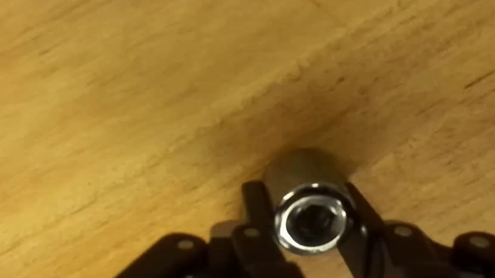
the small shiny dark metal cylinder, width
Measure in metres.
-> 0.024 m
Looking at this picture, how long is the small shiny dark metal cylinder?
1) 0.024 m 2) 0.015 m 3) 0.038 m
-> 3) 0.038 m
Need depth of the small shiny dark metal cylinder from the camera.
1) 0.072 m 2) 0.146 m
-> 2) 0.146 m
